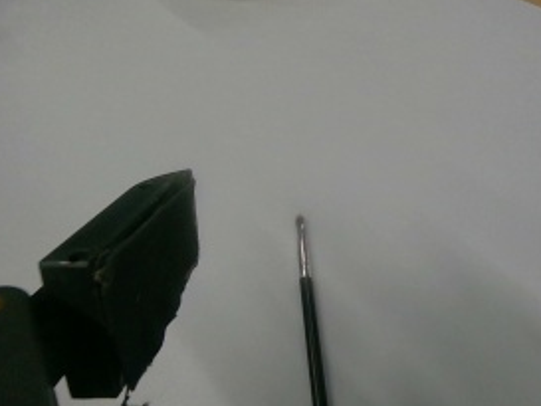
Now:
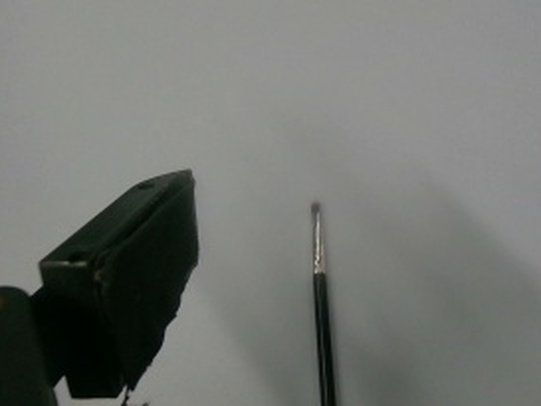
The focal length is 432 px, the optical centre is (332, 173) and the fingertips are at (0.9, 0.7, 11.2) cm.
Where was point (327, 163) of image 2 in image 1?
[310, 180]
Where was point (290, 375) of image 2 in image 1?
[280, 376]
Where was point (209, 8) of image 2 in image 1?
[198, 63]
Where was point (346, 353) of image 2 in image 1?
[335, 354]
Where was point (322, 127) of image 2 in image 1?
[304, 151]
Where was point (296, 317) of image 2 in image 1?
[284, 320]
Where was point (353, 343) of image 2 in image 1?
[343, 344]
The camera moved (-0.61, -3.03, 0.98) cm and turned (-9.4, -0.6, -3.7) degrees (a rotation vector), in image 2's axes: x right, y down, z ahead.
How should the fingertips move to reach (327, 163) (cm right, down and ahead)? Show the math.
In image 1: (310, 180)
Lens distortion: small
With the camera's turn undone = (310, 180) rotated by (9.4, 0.6, 3.7) degrees = (316, 107)
Shift in y = 107 - 163 = -56 px
Pixels from centre = 107 - 173 = -66 px
Depth = (focal length · move down - pixels from centre · move ahead) / shift = (432 · (-3.03) - (-66) · 0.98) / (-56) = (-1308.96 - (-64.68)) / (-56) = -1244.28 / (-56) = 22.2 cm
Right of the camera = (x - centre x) · depth / focal length = (327 - 332) · 22.2 / 432 = -0.3 cm
Down from the camera = (y - centre y) · depth / focal length = (163 - 173) · 22.2 / 432 = -0.5 cm
From the fingertips = (right, down, depth) - fingertips = (-0.3, -0.5, 22.2) - (0.9, 0.7, 11.2) = (-1.2, -1.2, 11.0) cm
Between the fingers? no
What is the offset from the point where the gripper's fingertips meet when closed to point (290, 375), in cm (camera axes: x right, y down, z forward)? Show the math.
In image 1: (280, 376)
Lens distortion: small
With the camera's turn undone = (280, 376) rotated by (9.4, 0.6, 3.7) degrees = (278, 292)
Shift in y = 292 - 375 = -83 px
Pixels from centre = 292 - 173 = 119 px
Depth = (focal length · move down - pixels from centre · move ahead) / shift = (432 · (-3.03) - 119 · 0.98) / (-83) = (-1308.96 - 116.62) / (-83) = -1425.58 / (-83) = 17.2 cm
Right of the camera = (x - centre x) · depth / focal length = (290 - 332) · 17.2 / 432 = -1.7 cm
Down from the camera = (y - centre y) · depth / focal length = (375 - 173) · 17.2 / 432 = 8.0 cm
From the fingertips = (right, down, depth) - fingertips = (-1.7, 8.0, 17.2) - (0.9, 0.7, 11.2) = (-2.6, 7.3, 6.0) cm
Between the fingers? no
